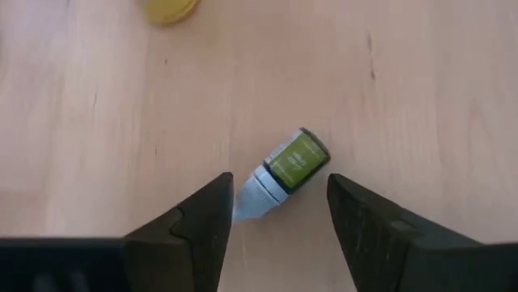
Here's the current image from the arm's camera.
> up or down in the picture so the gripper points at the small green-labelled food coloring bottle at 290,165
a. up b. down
a. up
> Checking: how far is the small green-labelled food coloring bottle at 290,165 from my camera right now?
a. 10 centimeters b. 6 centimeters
a. 10 centimeters
